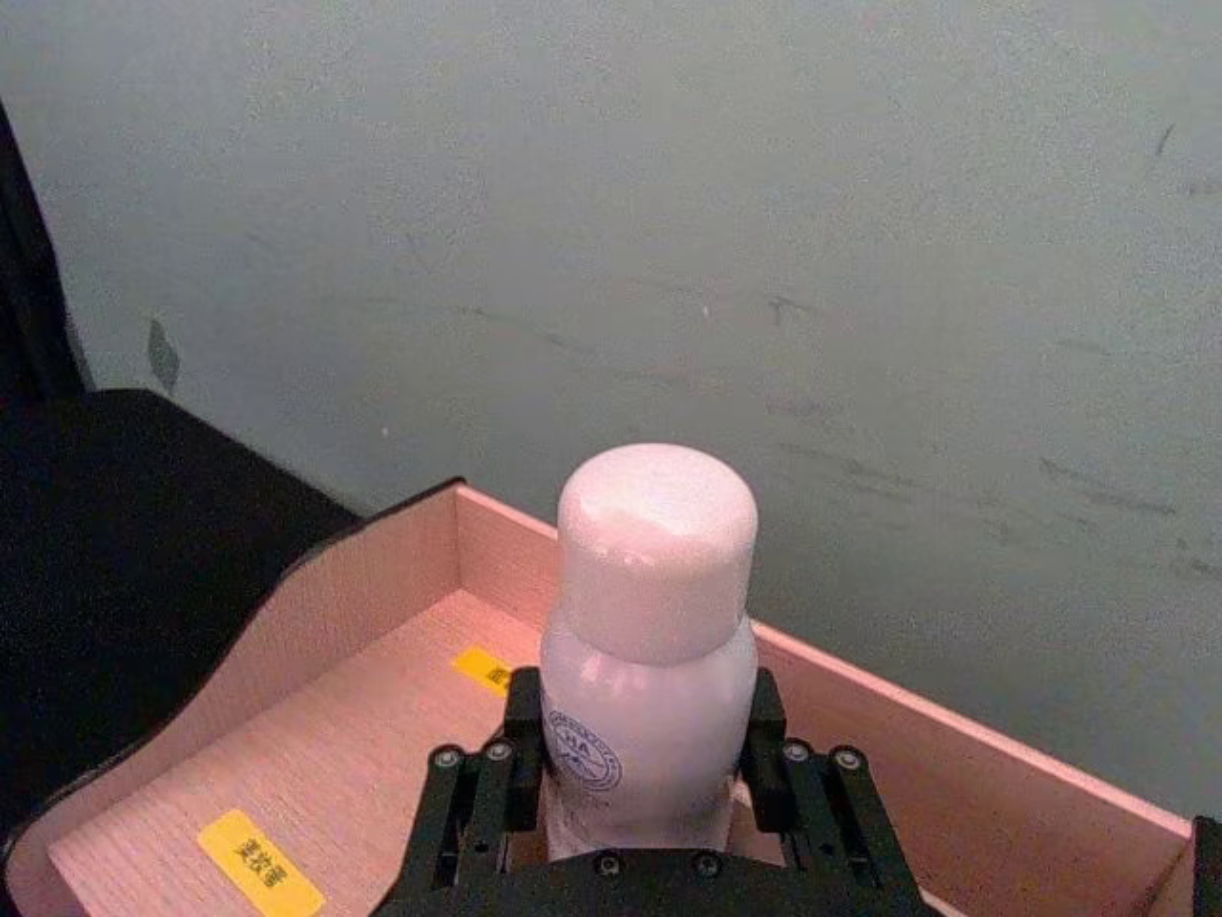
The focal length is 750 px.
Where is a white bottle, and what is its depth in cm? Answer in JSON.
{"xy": [646, 667], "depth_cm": 12.4}
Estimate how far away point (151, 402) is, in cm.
72.0
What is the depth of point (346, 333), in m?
0.496
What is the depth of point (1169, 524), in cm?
23.8
